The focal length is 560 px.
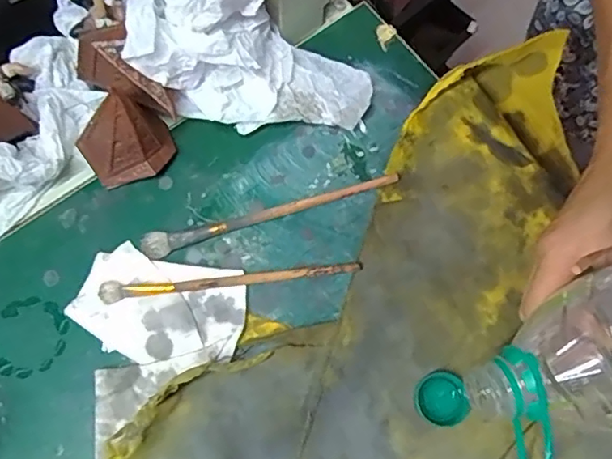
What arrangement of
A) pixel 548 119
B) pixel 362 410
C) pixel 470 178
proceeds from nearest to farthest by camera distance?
pixel 362 410 → pixel 470 178 → pixel 548 119

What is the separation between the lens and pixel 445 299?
0.38 meters

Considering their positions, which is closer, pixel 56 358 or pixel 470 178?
pixel 56 358

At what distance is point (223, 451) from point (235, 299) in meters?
0.09

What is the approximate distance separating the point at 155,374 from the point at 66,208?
135 mm

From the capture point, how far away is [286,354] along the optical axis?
0.36 m

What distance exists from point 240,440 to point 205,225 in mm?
143

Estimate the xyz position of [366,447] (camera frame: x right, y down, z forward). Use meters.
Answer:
(0.037, 0.134, 0.346)

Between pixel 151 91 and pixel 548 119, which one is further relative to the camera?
pixel 548 119

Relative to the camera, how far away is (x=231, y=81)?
39.7cm

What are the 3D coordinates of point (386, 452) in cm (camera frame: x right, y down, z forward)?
(4.9, 13.6, 34.5)

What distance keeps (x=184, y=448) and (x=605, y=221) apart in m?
0.28

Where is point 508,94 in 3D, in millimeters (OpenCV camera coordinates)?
(167, -111, 467)

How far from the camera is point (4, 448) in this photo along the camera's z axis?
1.143 ft

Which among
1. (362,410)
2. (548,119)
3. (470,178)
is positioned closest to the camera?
(362,410)

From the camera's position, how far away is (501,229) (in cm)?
39.4

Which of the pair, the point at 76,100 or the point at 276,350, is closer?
the point at 276,350

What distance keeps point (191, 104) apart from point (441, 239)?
0.20 m

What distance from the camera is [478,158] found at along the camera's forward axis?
408 mm

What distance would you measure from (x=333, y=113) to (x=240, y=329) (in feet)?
0.55

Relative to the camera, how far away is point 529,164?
408mm

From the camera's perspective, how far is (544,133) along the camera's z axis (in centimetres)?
47.7

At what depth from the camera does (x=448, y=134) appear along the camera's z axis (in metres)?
0.41
